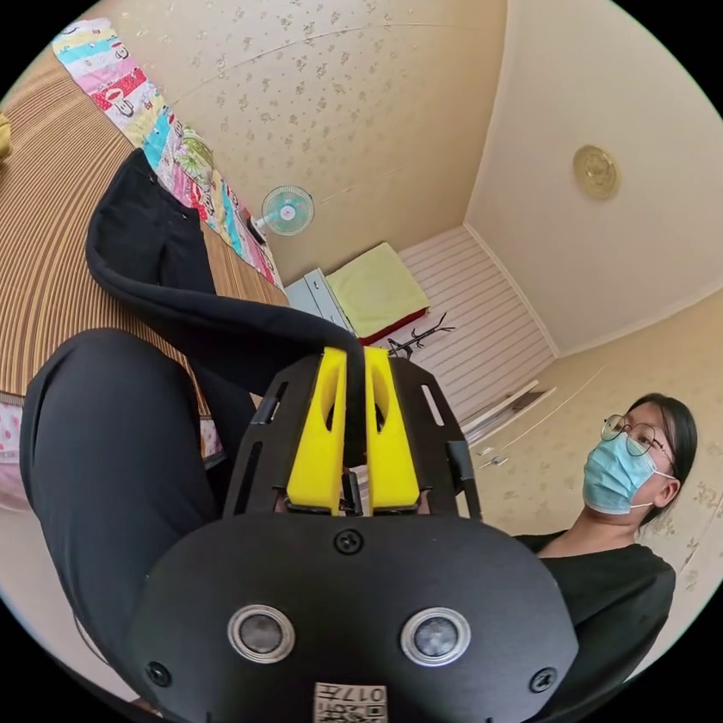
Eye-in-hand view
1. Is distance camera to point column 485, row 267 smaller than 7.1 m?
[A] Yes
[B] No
A
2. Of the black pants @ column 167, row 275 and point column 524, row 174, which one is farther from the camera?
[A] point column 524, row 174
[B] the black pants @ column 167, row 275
A
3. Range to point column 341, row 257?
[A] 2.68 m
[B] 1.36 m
A
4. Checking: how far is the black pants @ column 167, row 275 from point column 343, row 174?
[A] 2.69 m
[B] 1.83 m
B
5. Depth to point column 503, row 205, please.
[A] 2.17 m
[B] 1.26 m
A
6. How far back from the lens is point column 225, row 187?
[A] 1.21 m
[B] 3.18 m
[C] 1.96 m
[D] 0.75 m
A
